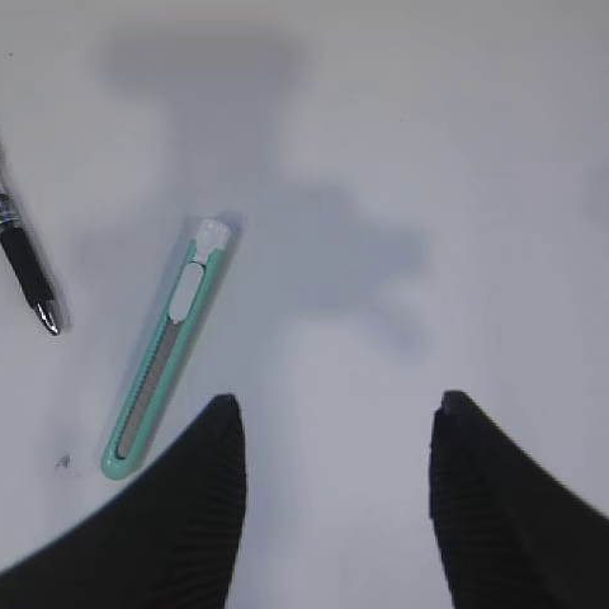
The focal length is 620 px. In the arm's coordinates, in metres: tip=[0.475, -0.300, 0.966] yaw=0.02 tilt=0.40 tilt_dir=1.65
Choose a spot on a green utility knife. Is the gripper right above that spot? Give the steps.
Green utility knife: at (159, 368)
Spot straight below the gripper: (337, 322)
Gap right in the image ≈ -0.083 m
Gap up in the image ≈ -0.020 m
Image right, in the arm's axes = (cos(yaw), sin(yaw)) = (cos(0.02), sin(0.02)) = (1.000, 0.020)
Image up, in the arm's axes = (-sin(yaw), cos(yaw)) = (-0.020, 1.000)
Move = gap right · image right + gap up · image up = -0.083 · (1.000, 0.020) + (-0.020) · (-0.020, 1.000) = (-0.083, -0.022) m
Goal = tip + move = (0.475, -0.300) + (-0.083, -0.022) = (0.392, -0.322) m
Distance to move = √((-0.083)² + (-0.022)²) = 0.086 m
Lined up (within 0.02 m)? 0.086 ≥ 0.02, so no
